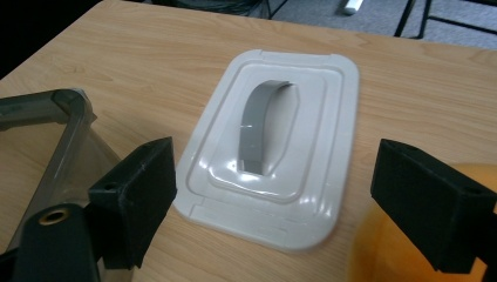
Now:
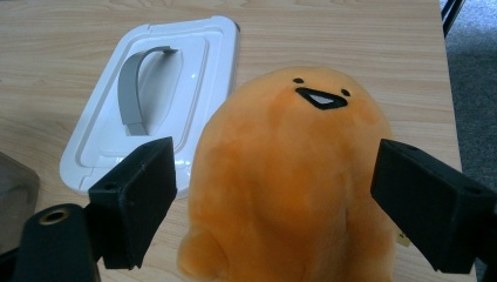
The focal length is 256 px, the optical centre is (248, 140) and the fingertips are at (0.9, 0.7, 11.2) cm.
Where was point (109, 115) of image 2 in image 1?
[220, 142]
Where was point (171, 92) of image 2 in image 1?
[287, 131]
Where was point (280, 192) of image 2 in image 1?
out of view
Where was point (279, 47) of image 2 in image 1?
[406, 103]
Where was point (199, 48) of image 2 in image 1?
[317, 87]
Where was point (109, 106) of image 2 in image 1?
[220, 131]
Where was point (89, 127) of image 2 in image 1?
[199, 150]
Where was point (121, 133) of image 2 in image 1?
[232, 165]
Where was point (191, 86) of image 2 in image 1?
[309, 129]
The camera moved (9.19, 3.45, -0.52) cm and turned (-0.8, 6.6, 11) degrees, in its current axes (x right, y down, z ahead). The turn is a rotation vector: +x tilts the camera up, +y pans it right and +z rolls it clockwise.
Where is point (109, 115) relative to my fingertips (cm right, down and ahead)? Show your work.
In image 1: (220, 142)
Lens distortion: small
Without the rotation = (220, 142) rotated by (0.8, -6.6, -11) degrees = (190, 147)
Shift in x = 190 - 109 = 81 px
Pixels from centre = 190 - 248 = -58 px
Depth = (focal length * move right - pixels from centre * move ahead) / shift = (256 * 9.19 - (-58) * (-0.52)) / 81 = (2352.64 - 30.16) / 81 = 2322.48 / 81 = 28.7 cm
Right of the camera = (x - centre x) * depth / focal length = (109 - 248) * 28.7 / 256 = -15.6 cm
Down from the camera = (y - centre y) * depth / focal length = (115 - 140) * 28.7 / 256 = -2.8 cm
From the fingertips = (right, down, depth) - fingertips = (-15.6, -2.8, 28.7) - (0.9, 0.7, 11.2) = (-16.5, -3.5, 17.5) cm
Between the fingers? no
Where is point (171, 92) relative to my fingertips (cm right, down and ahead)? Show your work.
In image 1: (287, 131)
Lens distortion: small
Without the rotation = (287, 131) rotated by (0.8, -6.6, -11) degrees = (255, 123)
Shift in x = 255 - 171 = 84 px
Pixels from centre = 255 - 248 = 7 px
Depth = (focal length * move right - pixels from centre * move ahead) / shift = (256 * 9.19 - 7 * (-0.52)) / 84 = (2352.64 - (-3.64)) / 84 = 2356.28 / 84 = 28.1 cm
Right of the camera = (x - centre x) * depth / focal length = (171 - 248) * 28.1 / 256 = -8.5 cm
Down from the camera = (y - centre y) * depth / focal length = (92 - 140) * 28.1 / 256 = -5.3 cm
From the fingertips = (right, down, depth) - fingertips = (-8.5, -5.3, 28.1) - (0.9, 0.7, 11.2) = (-9.4, -6.0, 16.9) cm
Between the fingers? no
